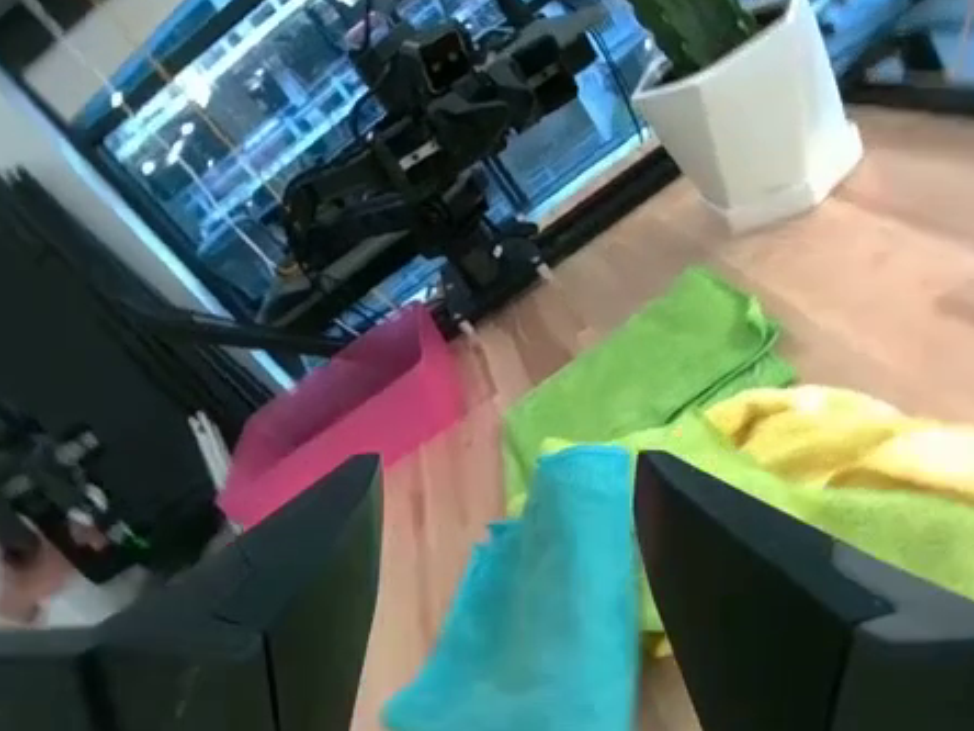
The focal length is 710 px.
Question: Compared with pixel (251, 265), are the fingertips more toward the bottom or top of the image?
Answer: bottom

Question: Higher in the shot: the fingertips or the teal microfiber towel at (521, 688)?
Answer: the fingertips

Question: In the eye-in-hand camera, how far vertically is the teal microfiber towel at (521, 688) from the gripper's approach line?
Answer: 21.5 cm down

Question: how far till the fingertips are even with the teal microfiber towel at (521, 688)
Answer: 17.1 cm

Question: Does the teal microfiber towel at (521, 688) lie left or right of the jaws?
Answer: right

